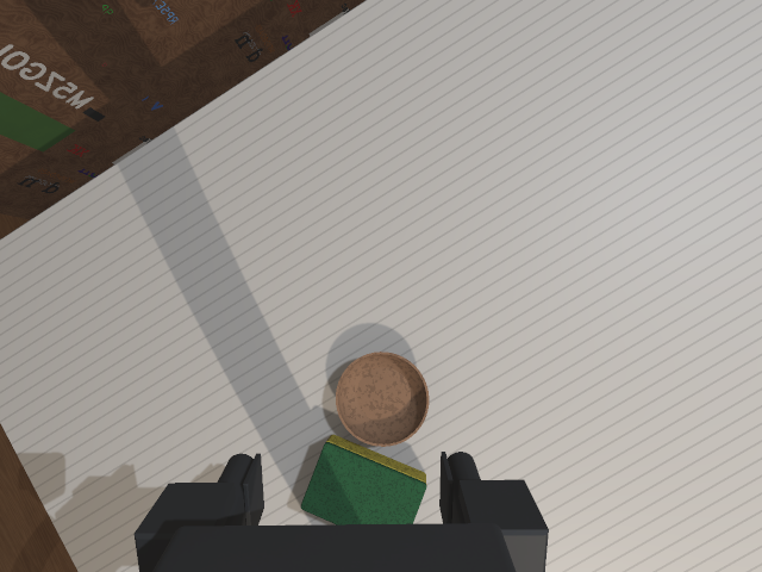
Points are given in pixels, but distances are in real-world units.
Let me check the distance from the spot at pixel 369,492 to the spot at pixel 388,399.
Around 88 mm.
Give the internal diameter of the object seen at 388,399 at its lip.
Around 86 mm.
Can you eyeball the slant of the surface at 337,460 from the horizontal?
Around 0 degrees.
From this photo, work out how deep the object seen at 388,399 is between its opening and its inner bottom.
Around 21 mm.
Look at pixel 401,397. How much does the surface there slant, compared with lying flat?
Around 0 degrees.
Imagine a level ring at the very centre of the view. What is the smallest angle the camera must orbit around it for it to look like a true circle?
Around 5 degrees.
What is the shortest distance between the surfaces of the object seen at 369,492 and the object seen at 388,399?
Around 12 mm.
